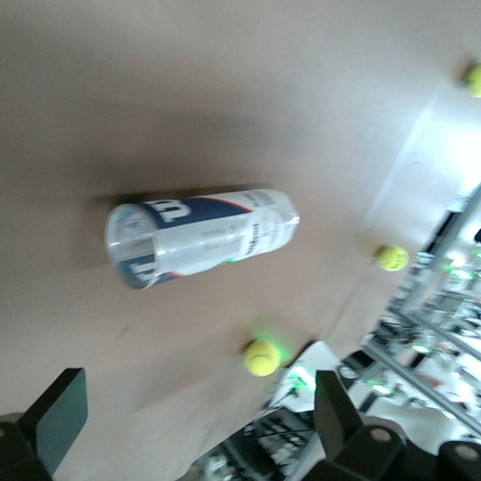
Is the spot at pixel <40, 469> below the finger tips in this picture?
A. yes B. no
A
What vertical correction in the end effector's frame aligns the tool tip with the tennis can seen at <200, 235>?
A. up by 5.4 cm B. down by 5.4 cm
A
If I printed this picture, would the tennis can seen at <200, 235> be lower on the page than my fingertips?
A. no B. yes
A
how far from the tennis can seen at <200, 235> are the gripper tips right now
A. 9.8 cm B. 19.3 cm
B
